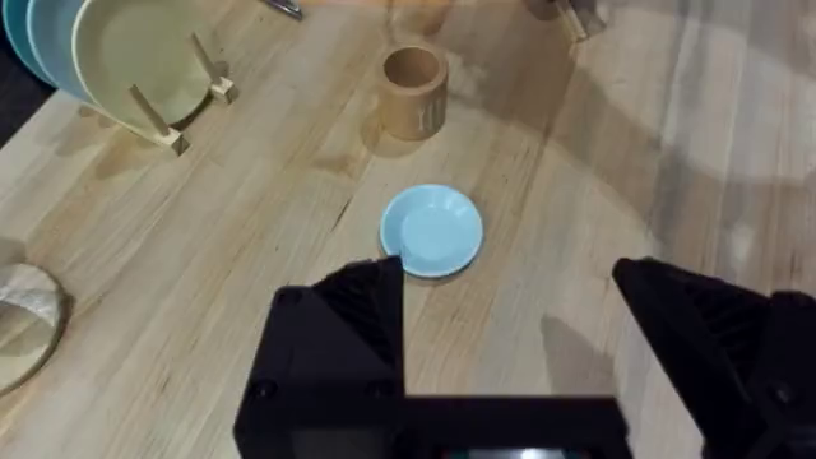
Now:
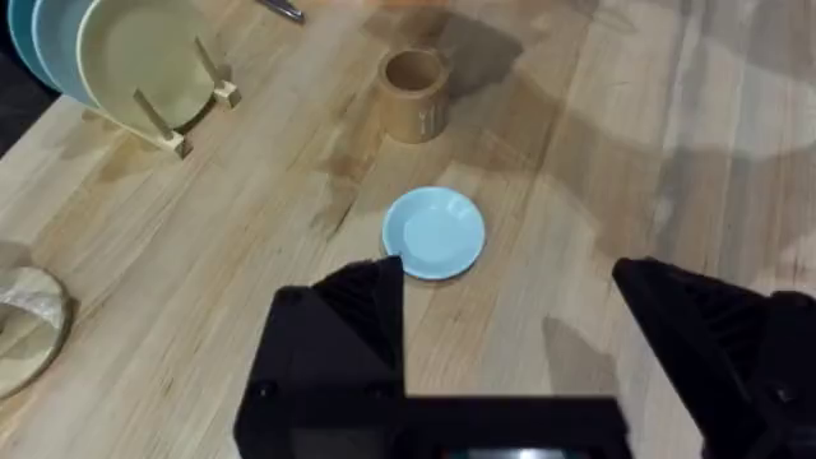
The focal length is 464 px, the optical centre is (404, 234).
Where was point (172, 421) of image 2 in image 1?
[169, 419]
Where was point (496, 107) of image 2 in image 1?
[494, 105]
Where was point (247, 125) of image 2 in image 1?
[245, 122]
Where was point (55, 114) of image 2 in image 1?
[50, 109]
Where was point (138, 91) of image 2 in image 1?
[134, 86]
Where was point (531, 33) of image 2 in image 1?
[531, 28]
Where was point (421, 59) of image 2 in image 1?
[419, 55]
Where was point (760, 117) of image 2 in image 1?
[758, 116]
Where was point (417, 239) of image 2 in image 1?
[415, 236]
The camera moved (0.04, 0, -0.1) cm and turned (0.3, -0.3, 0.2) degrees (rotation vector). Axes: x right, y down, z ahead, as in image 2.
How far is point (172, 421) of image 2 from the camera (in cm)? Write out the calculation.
Match in image 1: (169, 419)
Lens distortion: small
With the camera's turn undone = (169, 419) rotated by (-0.3, 0.3, -0.2) degrees = (172, 422)
Parallax in y = 422 - 421 = 1 px, too small to triangulate
Estimated depth ≈ 31.1 cm
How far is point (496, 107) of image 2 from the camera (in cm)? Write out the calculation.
Match in image 1: (494, 105)
Lens distortion: small
With the camera's turn undone = (494, 105) rotated by (-0.3, 0.3, -0.2) degrees = (496, 107)
Parallax in x = 496 - 496 = 0 px, too small to triangulate
Estimated depth ≈ 42.3 cm
